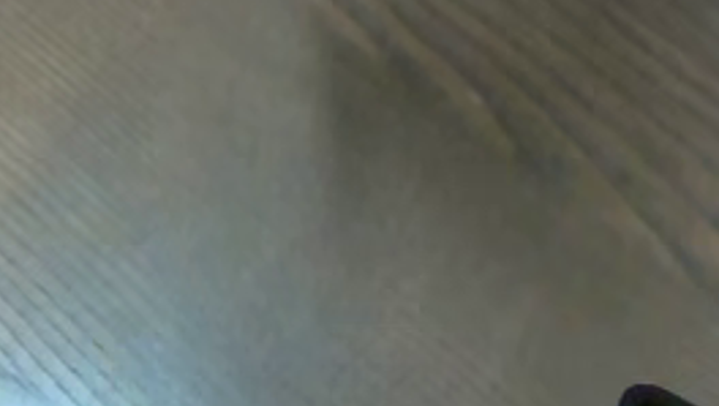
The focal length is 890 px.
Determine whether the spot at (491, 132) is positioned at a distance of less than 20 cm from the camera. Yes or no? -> No.
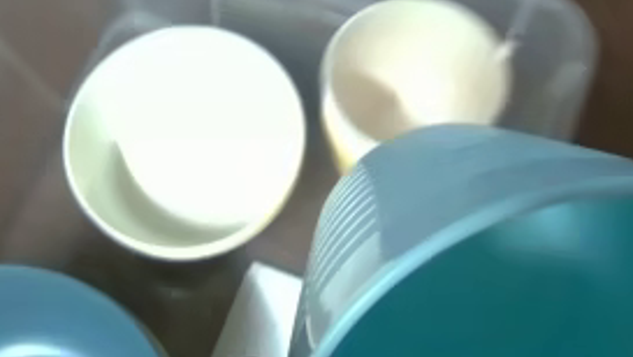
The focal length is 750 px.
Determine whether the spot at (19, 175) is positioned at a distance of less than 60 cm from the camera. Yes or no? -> Yes.
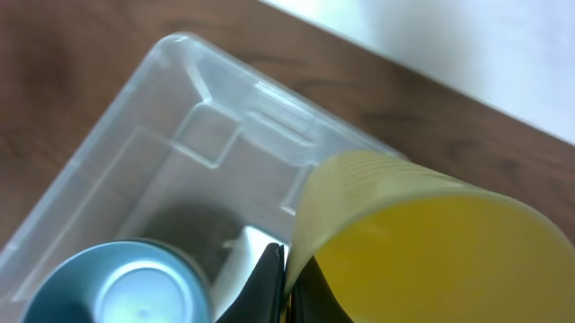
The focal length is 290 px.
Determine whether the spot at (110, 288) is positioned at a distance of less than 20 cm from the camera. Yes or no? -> No.
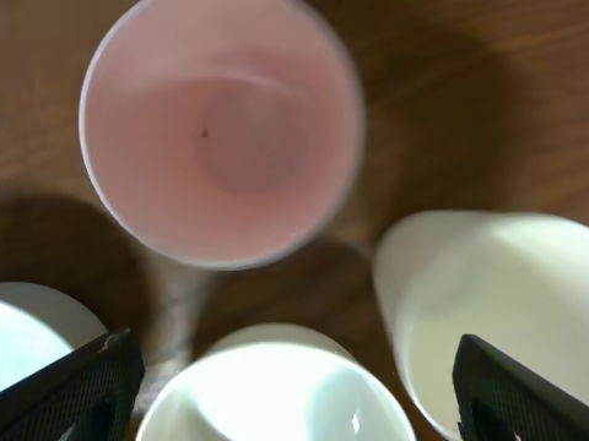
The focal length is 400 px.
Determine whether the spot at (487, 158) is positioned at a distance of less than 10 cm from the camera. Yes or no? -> No.
